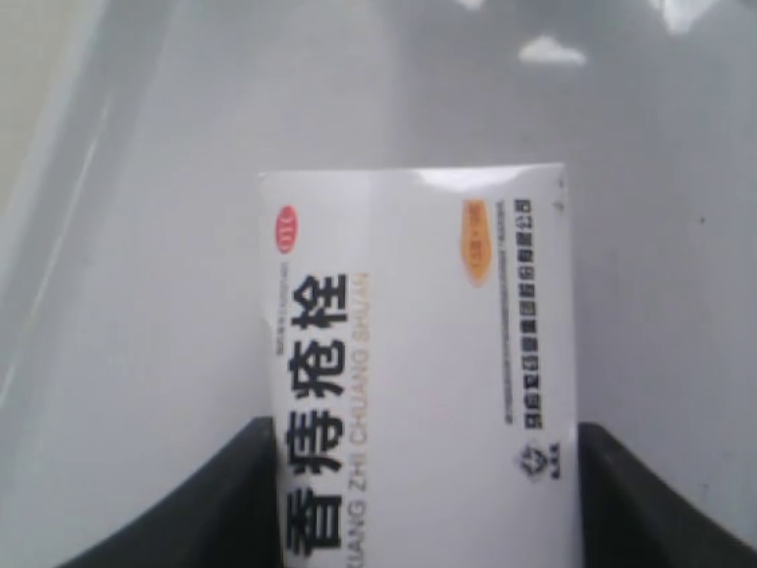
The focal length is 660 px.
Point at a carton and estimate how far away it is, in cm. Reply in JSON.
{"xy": [423, 404], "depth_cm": 10.2}
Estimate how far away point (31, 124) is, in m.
0.176
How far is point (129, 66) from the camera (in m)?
0.177
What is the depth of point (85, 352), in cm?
15.6
